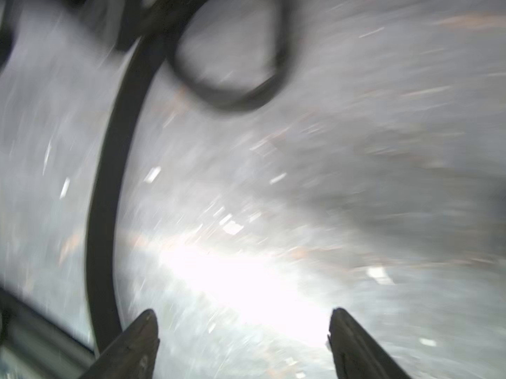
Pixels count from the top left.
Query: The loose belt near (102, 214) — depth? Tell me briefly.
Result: The depth of the loose belt near (102, 214) is 0.262 m.
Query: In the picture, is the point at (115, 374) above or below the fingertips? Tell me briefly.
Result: In the picture, the point at (115, 374) is below the fingertips.
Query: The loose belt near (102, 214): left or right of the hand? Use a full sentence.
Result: In this image, the loose belt near (102, 214) sits on the gripper's left.
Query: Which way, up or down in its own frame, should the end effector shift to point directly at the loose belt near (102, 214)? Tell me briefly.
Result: Shift down.
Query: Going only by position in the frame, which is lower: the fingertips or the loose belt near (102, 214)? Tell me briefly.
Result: In the frame, the fingertips appear lower than the loose belt near (102, 214).
